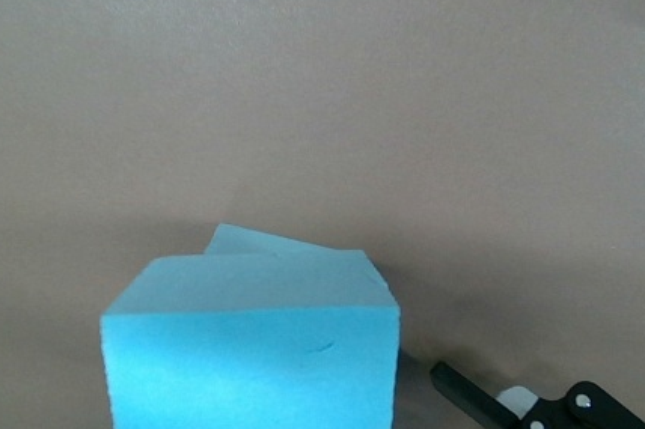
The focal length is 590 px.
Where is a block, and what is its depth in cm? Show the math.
Pixel: (250, 351)
Edge pixels: (112, 403), (392, 390)
Span in the image = √((392 - 112)² + (403 - 390)²) = 280 px
Real span ≈ 5.6 cm
Depth = focal length × real span / span in the image = 590 × 5.6 / 280 = 11.8 cm
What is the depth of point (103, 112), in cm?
23.2
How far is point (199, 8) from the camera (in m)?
0.222
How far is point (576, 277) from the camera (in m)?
0.243
